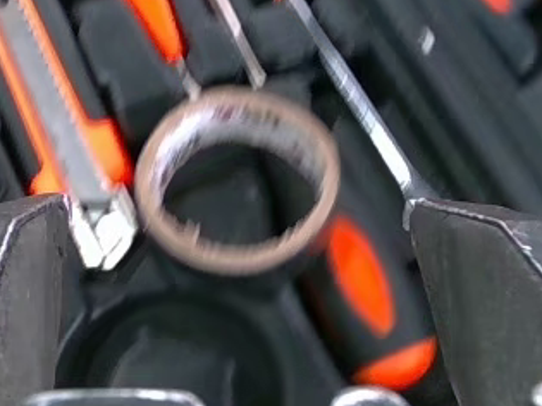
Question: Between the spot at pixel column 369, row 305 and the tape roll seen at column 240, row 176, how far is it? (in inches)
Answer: Roughly 2.0 inches

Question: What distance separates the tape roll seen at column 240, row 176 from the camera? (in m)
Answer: Roughly 0.198 metres

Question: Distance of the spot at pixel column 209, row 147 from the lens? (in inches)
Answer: Roughly 7.9 inches

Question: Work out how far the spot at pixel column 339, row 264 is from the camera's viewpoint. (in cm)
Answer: Roughly 18.4 centimetres

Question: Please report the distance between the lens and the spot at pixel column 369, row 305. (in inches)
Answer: Roughly 7.1 inches

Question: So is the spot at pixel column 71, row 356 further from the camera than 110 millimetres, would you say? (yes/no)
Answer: Yes

